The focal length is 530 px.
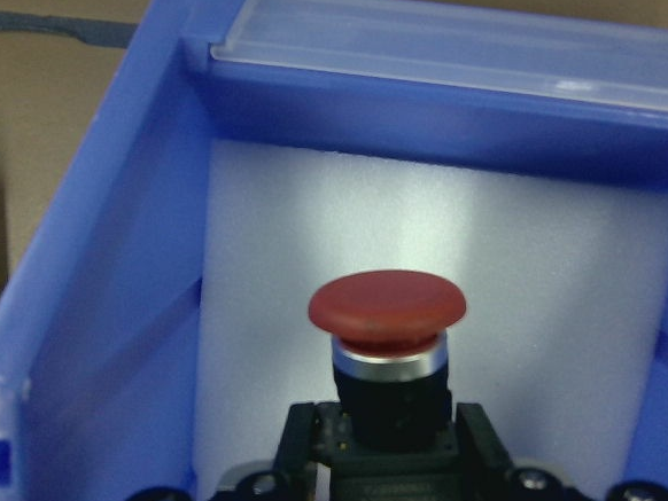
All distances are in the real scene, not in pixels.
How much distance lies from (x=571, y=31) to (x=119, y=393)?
0.171m

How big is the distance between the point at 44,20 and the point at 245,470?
0.202 m

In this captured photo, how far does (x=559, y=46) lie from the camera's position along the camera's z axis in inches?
6.39

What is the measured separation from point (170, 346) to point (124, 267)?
0.050m

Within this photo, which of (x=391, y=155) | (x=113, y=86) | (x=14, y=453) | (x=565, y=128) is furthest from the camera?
(x=391, y=155)

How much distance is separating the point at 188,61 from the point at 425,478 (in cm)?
12.7

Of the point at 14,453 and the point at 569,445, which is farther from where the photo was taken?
the point at 569,445

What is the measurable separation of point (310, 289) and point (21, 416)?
119 millimetres

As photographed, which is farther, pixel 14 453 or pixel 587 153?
pixel 587 153

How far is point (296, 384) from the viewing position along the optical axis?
0.213 metres

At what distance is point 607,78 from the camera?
156mm

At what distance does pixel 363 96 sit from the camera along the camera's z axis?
158mm

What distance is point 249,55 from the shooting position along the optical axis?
0.503ft

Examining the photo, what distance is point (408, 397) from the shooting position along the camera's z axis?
0.423 feet

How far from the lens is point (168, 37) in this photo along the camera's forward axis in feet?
0.494

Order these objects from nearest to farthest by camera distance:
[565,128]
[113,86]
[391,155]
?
1. [113,86]
2. [565,128]
3. [391,155]

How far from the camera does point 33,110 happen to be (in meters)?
0.227

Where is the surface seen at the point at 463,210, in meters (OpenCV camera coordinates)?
(0.048, -0.015, 0.198)

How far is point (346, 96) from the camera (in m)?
0.159

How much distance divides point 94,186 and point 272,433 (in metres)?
0.133

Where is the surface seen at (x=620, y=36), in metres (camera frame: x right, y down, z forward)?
(0.091, -0.069, 0.167)

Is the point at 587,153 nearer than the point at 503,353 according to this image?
Yes

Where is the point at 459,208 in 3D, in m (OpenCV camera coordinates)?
(0.047, -0.016, 0.198)
